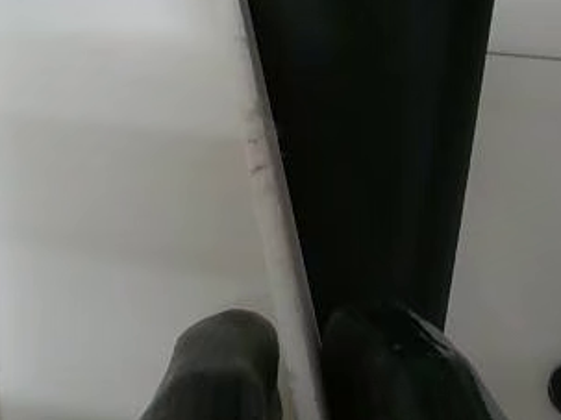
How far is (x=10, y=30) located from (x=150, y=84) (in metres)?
0.043

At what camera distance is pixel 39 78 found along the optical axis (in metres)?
0.166

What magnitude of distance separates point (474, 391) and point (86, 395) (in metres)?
0.079

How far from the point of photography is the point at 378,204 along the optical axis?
13.0 centimetres

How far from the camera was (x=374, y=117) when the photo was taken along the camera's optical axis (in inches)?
5.37

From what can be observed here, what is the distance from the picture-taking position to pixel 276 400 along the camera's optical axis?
0.083 metres

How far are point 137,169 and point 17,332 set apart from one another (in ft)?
0.127

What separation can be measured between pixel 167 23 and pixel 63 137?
32 millimetres

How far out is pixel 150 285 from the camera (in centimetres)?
13.6

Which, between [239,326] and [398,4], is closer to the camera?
[239,326]

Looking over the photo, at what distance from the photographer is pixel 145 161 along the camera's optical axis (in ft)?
0.485

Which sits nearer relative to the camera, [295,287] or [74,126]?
[295,287]

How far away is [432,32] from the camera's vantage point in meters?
0.142

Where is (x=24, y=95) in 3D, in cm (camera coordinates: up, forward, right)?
(2.5, 16.5, -5.6)

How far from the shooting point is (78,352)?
13.3 centimetres

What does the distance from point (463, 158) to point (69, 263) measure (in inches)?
3.02

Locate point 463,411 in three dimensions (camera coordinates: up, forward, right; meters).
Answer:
(-0.018, 0.067, 0.016)

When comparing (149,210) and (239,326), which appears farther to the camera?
(149,210)

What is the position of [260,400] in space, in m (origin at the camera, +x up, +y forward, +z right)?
(-0.019, 0.074, -0.002)

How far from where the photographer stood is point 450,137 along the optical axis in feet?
0.448

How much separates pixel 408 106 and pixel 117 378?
7.0cm
